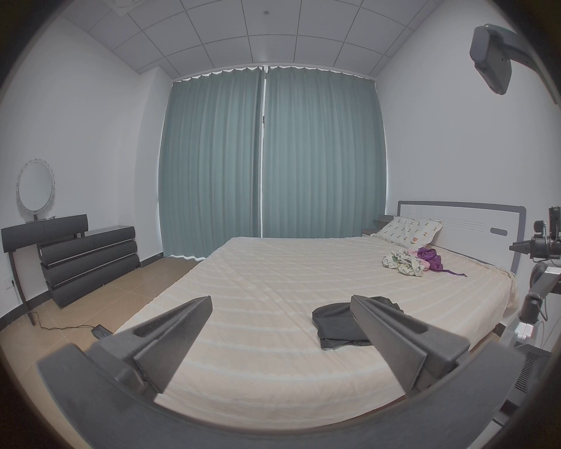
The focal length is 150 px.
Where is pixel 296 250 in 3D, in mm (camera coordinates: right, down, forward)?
(132, 207, 1200)

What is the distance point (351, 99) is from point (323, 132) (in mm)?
789

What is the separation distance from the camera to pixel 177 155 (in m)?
1.792

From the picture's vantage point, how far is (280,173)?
6.139 ft

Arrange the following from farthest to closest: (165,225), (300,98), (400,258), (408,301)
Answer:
(165,225)
(300,98)
(400,258)
(408,301)

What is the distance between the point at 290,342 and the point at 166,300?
1.534 ft

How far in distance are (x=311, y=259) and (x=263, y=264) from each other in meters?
0.328

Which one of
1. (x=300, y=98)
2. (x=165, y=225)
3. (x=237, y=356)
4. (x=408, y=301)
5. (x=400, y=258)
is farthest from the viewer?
(x=165, y=225)

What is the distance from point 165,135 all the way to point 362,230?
3.260 m

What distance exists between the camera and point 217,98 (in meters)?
1.691

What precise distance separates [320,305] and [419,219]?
1524mm

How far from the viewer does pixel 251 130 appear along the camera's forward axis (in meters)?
1.785

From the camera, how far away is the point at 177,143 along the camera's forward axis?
1.766 metres

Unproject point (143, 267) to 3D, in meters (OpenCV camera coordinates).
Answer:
(-1.759, 0.555, 1.514)

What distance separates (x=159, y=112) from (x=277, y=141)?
1.879 meters

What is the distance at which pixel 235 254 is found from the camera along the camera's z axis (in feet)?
3.529

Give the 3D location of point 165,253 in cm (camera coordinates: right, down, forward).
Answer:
(-175.0, 43.4, 197.6)

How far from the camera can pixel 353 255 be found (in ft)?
3.490

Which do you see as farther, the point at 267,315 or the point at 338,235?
the point at 338,235

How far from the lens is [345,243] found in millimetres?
1408

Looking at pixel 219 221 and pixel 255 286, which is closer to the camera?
pixel 255 286

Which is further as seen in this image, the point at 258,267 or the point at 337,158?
the point at 337,158

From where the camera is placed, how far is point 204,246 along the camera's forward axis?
1.990 meters
